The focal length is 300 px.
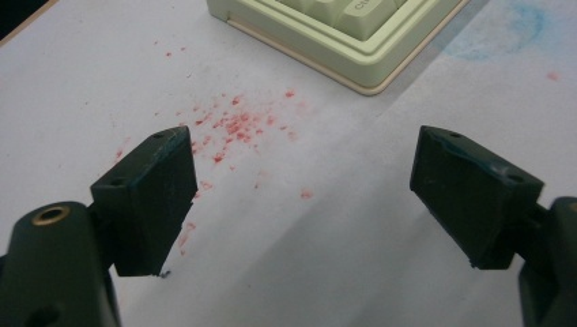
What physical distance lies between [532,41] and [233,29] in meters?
0.16

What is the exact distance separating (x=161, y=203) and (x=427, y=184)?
0.260 ft

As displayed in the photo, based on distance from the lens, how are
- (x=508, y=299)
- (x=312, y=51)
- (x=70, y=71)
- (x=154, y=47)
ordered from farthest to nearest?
(x=70, y=71), (x=154, y=47), (x=312, y=51), (x=508, y=299)

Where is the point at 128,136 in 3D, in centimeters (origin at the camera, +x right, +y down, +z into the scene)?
(-10.0, -1.7, 18.3)

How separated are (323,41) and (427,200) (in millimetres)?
85

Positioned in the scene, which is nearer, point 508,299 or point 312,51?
point 508,299

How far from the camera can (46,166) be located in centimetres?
19.6

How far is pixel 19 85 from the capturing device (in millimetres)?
262

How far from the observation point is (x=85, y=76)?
0.23m

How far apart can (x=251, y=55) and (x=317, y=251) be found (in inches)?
4.93

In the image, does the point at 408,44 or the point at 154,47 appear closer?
the point at 408,44

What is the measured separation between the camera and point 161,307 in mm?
125

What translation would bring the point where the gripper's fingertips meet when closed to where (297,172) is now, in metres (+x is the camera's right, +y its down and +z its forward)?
(-0.001, 0.008, 0.026)

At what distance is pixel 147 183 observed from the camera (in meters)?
0.07

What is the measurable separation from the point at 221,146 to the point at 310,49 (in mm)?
67

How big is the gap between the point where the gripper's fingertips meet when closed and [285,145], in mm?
36

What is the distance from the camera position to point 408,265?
10.3cm

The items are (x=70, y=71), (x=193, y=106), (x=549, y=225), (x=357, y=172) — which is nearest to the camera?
(x=549, y=225)

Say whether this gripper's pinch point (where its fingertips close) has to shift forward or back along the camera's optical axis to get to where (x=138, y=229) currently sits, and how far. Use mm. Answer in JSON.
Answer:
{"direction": "back", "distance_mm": 37}

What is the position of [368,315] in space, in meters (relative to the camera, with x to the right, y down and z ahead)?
(0.027, 0.052, 0.100)

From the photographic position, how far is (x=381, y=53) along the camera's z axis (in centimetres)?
12.4

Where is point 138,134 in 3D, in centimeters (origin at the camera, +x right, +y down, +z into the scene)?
(-9.3, -1.8, 18.1)

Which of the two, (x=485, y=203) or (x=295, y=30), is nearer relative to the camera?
(x=485, y=203)

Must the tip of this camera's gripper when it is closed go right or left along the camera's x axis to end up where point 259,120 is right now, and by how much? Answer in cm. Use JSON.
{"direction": "left", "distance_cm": 2.0}

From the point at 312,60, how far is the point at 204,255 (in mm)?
110

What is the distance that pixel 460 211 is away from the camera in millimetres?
80

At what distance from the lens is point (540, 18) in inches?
5.09
